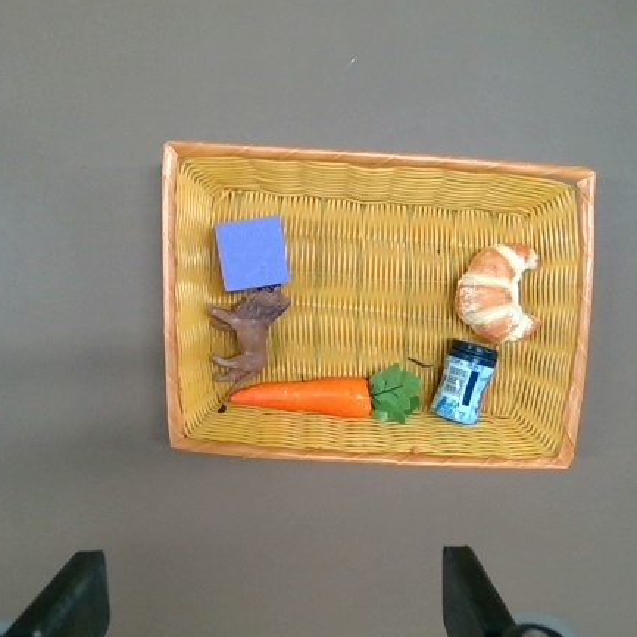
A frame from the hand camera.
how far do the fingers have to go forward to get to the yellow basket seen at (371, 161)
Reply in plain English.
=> The gripper's remaining advance to be level with the yellow basket seen at (371, 161) is 0.357 meters.
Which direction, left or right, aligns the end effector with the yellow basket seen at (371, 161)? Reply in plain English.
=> To reach the yellow basket seen at (371, 161), the hand has to go right.
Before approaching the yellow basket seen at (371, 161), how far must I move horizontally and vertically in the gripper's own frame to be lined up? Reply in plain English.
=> The in-plane displacement from the gripper axis to the yellow basket seen at (371, 161) amounts to 0.063 meters to the right and 0.185 meters up.
